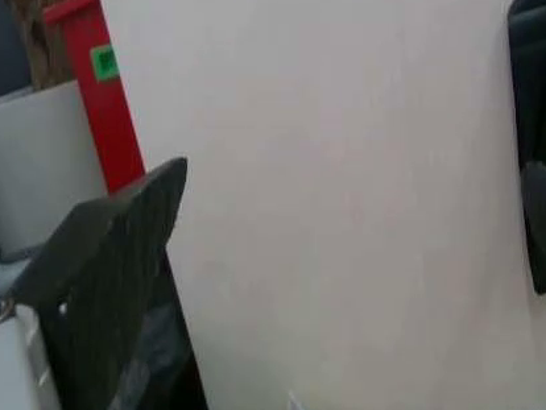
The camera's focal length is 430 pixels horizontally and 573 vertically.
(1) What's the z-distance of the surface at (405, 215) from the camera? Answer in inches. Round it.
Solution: Around 20 inches
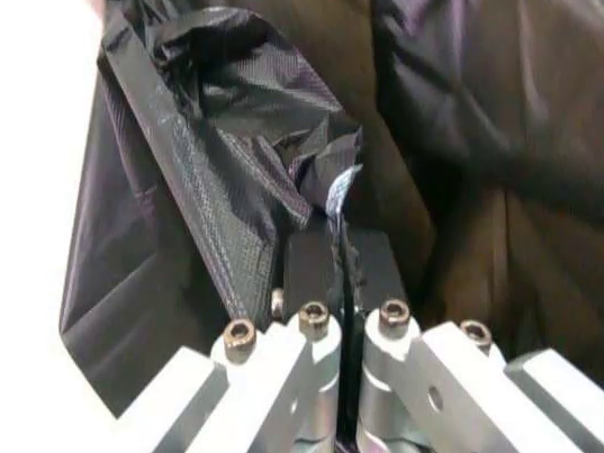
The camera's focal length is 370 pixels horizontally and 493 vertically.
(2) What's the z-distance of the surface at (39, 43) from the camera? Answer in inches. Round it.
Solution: Around 8 inches
